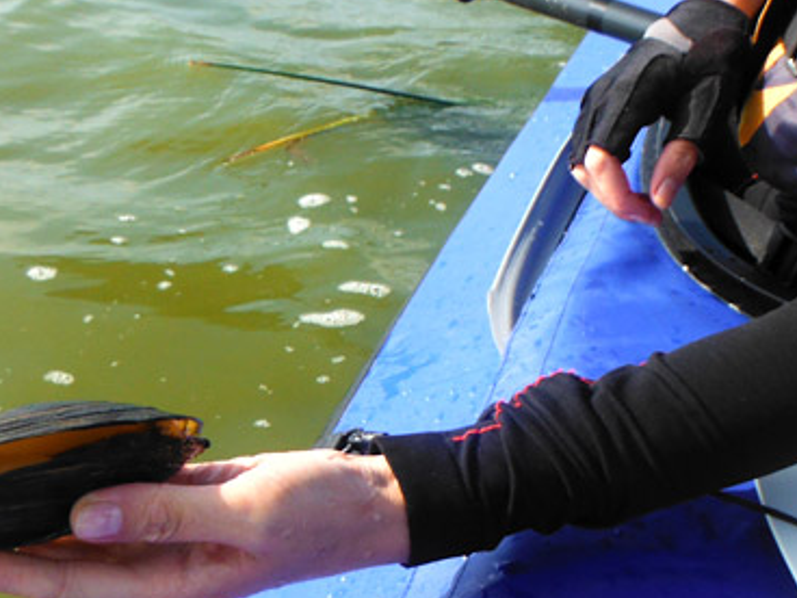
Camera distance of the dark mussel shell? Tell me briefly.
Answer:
Roughly 0.505 m.
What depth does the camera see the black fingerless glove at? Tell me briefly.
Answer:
0.759 m from the camera.
